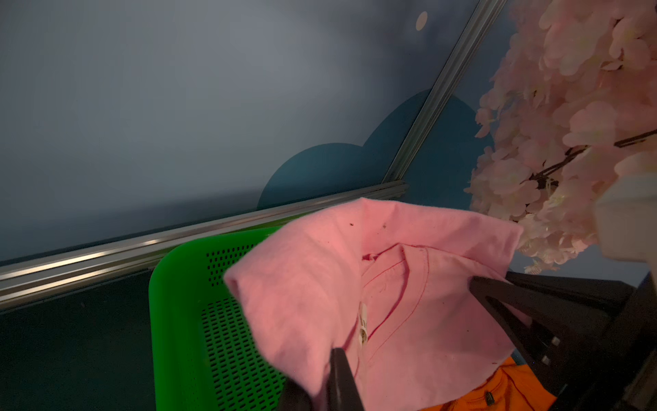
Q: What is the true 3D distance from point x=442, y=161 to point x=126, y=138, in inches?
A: About 24.5 in apart.
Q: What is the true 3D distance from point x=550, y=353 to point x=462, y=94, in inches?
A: About 20.1 in apart.
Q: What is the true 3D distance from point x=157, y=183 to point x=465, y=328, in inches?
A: About 16.0 in apart.
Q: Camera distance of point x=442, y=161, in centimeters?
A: About 58.7 cm.
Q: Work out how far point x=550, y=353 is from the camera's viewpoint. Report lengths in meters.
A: It's 0.148 m away.
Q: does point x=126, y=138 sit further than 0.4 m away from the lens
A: No.
